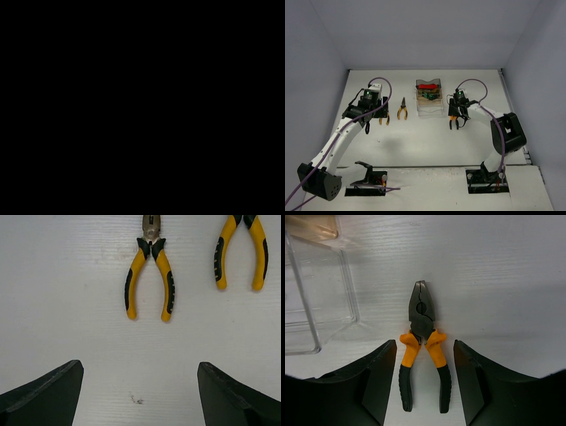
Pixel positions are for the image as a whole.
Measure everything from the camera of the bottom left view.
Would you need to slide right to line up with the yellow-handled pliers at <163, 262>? Yes.
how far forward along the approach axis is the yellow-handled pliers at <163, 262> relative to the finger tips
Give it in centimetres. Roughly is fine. 17 cm.
